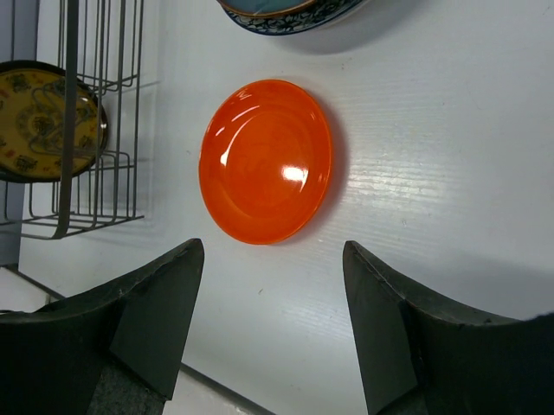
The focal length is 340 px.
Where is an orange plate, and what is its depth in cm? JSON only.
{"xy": [266, 161], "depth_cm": 31.9}
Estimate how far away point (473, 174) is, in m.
0.231
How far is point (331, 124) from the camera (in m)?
0.290
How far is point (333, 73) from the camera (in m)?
0.290
